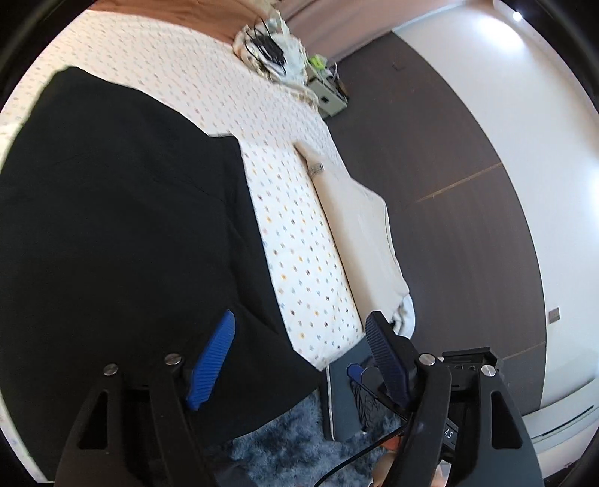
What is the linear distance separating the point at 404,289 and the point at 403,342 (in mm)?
659

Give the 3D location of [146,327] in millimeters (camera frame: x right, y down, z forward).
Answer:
(-106, 54, 130)

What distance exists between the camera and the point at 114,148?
0.15 meters

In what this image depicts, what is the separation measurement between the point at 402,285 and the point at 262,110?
63.0 centimetres

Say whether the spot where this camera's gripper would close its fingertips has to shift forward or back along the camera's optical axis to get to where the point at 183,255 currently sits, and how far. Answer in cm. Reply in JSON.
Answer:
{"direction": "forward", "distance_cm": 5.3}

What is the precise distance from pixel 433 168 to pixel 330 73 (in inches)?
36.75

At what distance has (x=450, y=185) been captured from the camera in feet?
3.62

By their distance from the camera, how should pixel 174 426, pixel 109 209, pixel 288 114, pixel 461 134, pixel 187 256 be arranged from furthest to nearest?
pixel 461 134
pixel 288 114
pixel 187 256
pixel 109 209
pixel 174 426

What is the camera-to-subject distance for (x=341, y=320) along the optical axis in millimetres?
407

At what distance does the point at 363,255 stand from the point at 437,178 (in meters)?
1.05

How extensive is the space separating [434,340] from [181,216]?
5.128ft

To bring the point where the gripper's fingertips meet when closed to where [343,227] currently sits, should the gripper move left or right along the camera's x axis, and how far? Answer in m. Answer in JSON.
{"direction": "right", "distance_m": 0.099}

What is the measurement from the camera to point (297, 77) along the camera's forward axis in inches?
23.73

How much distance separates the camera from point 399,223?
4.360 ft

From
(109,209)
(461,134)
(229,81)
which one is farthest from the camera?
(461,134)

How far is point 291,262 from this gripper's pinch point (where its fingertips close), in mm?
215

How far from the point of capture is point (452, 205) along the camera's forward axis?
1.11 m

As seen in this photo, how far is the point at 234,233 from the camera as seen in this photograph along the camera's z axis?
0.795 ft

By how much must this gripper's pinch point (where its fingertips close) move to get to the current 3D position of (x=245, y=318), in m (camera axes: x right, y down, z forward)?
(-0.049, 0.029, 0.077)

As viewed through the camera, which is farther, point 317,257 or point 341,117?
point 341,117

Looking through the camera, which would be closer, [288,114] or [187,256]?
[187,256]

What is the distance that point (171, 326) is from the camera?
14.5 centimetres

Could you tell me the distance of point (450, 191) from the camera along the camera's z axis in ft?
3.63

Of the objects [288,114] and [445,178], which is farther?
[445,178]

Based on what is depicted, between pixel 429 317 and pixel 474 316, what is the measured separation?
1.036 ft

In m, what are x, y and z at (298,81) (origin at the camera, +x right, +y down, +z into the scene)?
(0.005, -0.562, 0.607)

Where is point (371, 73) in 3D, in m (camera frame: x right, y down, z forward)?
(0.544, -1.299, 1.242)
